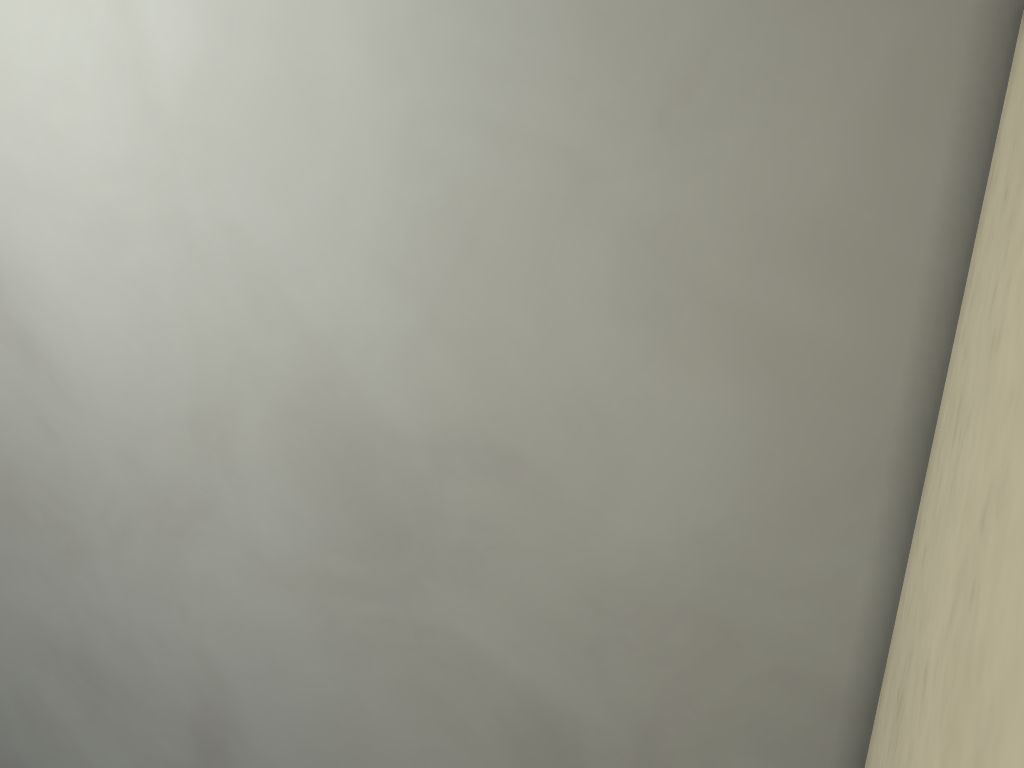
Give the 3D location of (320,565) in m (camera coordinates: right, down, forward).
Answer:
(-0.305, 0.289, 1.377)

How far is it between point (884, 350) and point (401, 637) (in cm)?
86.1

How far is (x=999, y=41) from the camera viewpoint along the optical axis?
0.75m

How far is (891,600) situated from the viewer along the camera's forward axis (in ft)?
3.34

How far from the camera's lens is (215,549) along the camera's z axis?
1.46 meters

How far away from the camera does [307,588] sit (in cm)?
141.4

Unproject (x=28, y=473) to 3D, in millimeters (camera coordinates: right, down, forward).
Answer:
(-881, 163, 1574)

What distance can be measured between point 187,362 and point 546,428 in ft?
1.88

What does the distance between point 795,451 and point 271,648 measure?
999 mm

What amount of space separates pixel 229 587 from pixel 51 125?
78.3cm

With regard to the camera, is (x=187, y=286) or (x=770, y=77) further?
(x=187, y=286)

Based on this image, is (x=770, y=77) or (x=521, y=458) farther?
(x=521, y=458)

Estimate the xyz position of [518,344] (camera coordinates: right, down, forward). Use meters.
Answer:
(0.008, -0.049, 1.062)

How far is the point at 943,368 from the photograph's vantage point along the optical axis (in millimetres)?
882

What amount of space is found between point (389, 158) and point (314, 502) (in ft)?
1.84

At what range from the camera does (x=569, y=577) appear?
1.19 meters

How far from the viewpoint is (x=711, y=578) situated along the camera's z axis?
3.616ft

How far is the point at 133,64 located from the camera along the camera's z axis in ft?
3.61

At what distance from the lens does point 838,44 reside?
79.4 centimetres

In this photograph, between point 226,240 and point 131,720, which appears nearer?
point 226,240

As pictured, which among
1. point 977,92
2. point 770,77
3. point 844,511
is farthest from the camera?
point 844,511

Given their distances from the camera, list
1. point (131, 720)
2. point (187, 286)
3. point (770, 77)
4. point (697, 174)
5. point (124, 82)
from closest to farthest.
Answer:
1. point (770, 77)
2. point (697, 174)
3. point (124, 82)
4. point (187, 286)
5. point (131, 720)

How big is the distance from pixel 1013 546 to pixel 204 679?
1607 millimetres
